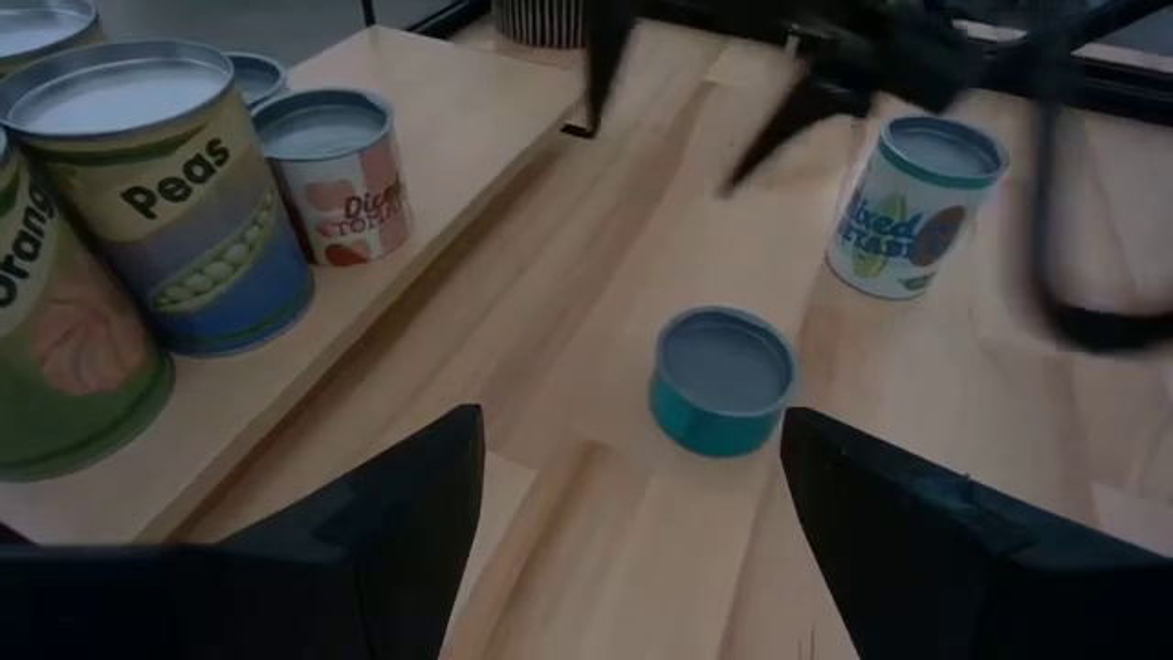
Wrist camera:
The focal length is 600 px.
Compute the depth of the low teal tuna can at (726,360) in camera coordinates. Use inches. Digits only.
11
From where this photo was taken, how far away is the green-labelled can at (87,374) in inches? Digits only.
8
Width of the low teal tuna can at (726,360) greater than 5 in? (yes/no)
No
